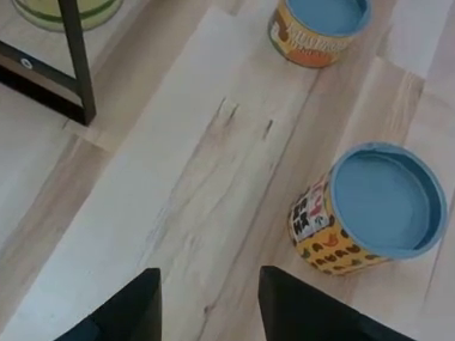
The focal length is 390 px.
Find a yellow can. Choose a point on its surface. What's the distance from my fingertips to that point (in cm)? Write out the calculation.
Where the fingertips would meet: pixel (211, 284), depth ~ 11.0 cm
Yellow can: pixel (369, 214), depth ~ 20.1 cm
Forward = object depth - fingertip depth = 20.1 - 11.0 = 9.1 cm
Right of the fingertips ~ 9.1 cm
Down from the fingertips ~ -2.0 cm
Distance = sqrt(forward**2 + right**2 + down**2) = sqrt(9.1**2 + 9.1**2 + (-2.0)**2) = 13.0 cm
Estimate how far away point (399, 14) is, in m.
0.319
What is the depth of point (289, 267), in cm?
24.2
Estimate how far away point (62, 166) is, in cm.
24.6
